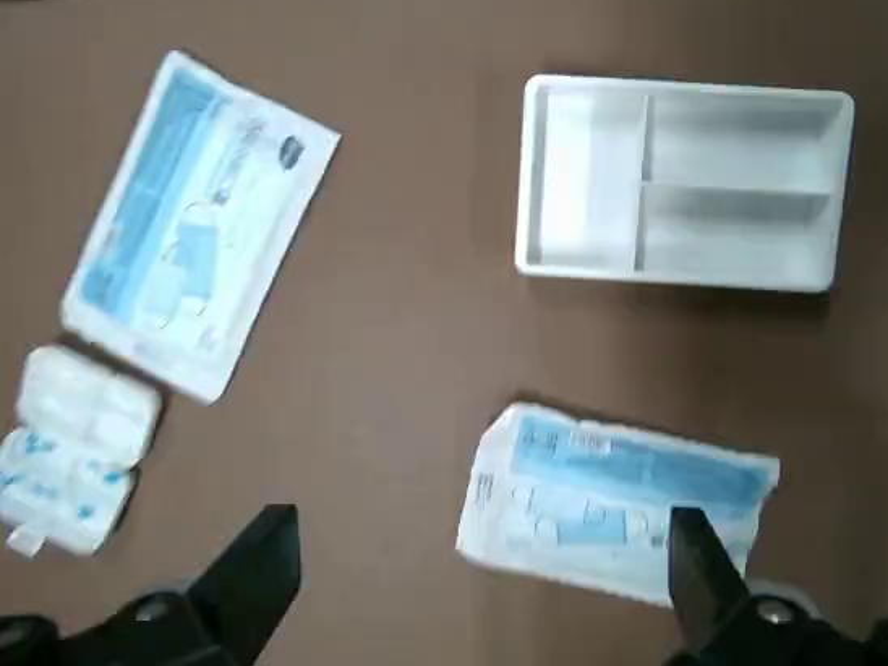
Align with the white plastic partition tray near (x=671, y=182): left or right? right
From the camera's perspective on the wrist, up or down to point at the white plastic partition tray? up
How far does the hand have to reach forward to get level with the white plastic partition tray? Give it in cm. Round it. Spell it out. thirty-five centimetres
